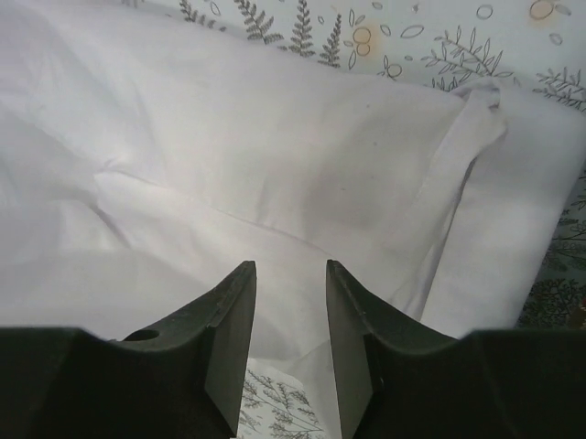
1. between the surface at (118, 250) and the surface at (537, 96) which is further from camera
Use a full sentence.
When the surface at (118, 250) and the surface at (537, 96) are compared by camera distance, the farther is the surface at (118, 250).
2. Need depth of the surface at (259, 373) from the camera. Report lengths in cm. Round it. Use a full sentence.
From the viewpoint of this photo, the surface at (259, 373) is 29cm away.
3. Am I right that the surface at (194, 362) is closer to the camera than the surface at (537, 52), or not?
yes
